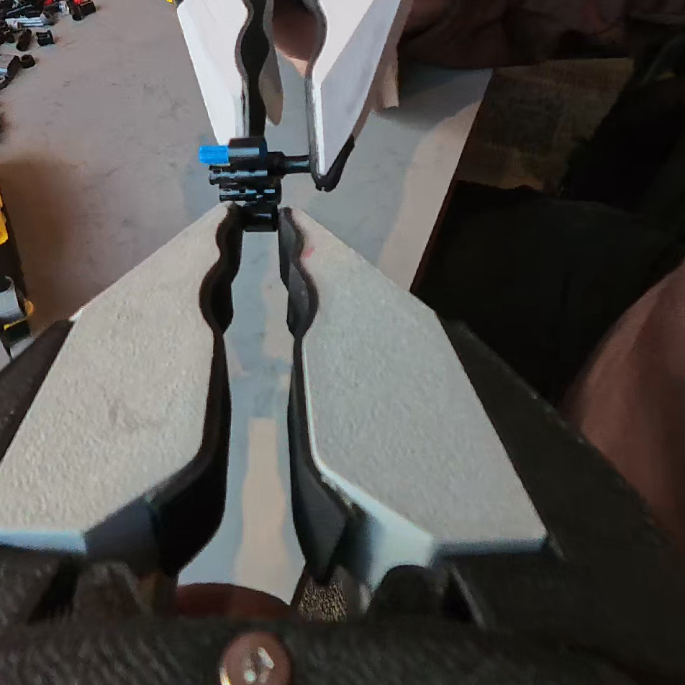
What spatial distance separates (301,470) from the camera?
7.6cm

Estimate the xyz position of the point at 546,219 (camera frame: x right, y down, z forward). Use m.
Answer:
(0.119, -0.077, 0.363)

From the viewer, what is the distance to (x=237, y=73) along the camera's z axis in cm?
14.7

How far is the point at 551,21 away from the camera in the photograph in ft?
0.92

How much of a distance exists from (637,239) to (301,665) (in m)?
0.36

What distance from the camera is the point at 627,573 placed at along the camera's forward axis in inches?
2.74

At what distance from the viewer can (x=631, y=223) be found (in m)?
0.37

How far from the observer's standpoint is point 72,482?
0.07 metres

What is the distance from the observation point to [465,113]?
0.908ft

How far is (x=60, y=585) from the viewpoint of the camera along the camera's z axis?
6.1 centimetres

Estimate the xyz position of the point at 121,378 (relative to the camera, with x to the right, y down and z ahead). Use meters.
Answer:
(-0.033, 0.005, 0.082)

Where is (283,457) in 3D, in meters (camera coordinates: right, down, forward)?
(-0.021, 0.036, 0.193)

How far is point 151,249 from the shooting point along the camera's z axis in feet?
0.75
